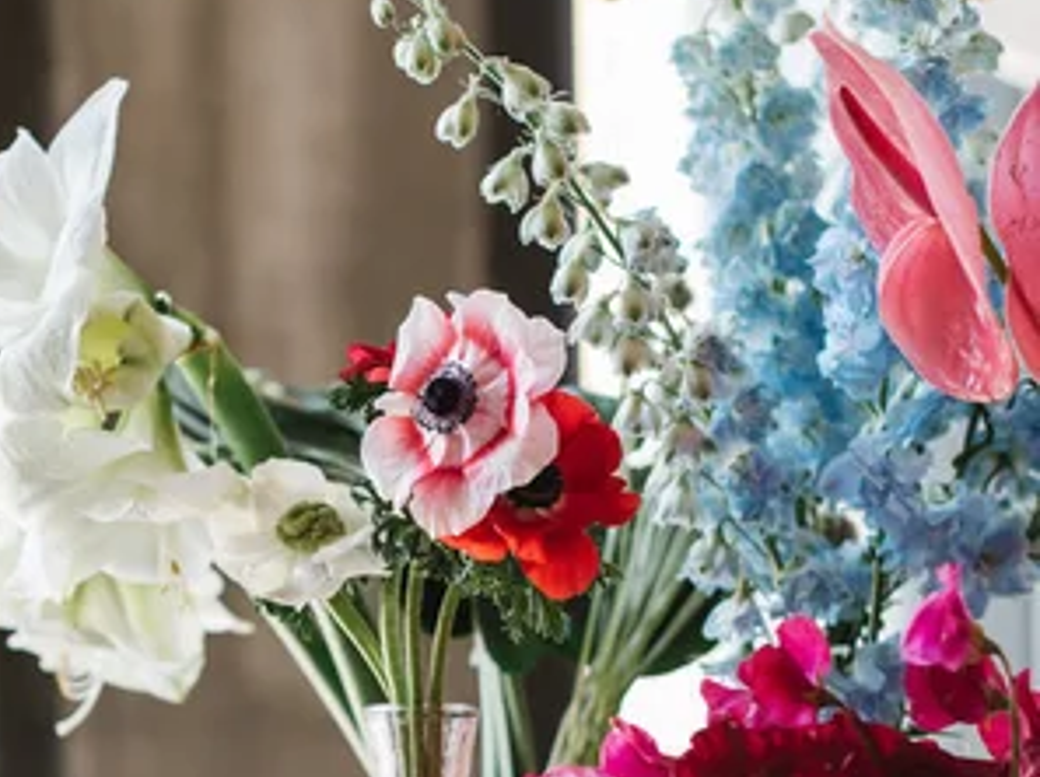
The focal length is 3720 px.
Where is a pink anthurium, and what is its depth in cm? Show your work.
Position in the image: (919, 225)
Edges: (828, 22), (982, 397)
Size in pixels = sqrt((982 - 828)^2 + (397 - 22)^2) = 405 px
True size: about 12.8 cm
Distance from the camera = focal length * true size / size in pixels = 3720 * 12.8 / 405 = 117.6 cm
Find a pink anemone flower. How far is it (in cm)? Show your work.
Position in the image: (463, 411)
Edges: (418, 523), (509, 302)
Size in pixels = sqrt((509 - 418)^2 + (523 - 302)^2) = 239 px
True size: about 7.8 cm
Distance from the camera = focal length * true size / size in pixels = 3720 * 7.8 / 239 = 121.4 cm
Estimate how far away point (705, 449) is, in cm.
126.9
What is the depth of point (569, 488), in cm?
123.2
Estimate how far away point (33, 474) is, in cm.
128.4
